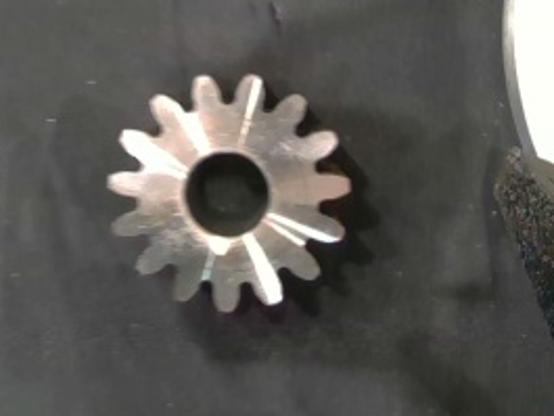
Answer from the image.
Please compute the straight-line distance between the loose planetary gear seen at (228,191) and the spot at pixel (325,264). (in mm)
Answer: 26
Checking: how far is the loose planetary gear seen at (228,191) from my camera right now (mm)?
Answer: 137
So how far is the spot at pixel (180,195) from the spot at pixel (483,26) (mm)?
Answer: 68
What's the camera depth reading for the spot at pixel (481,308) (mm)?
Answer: 148
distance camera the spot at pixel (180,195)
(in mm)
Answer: 133
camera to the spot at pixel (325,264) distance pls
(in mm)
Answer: 146
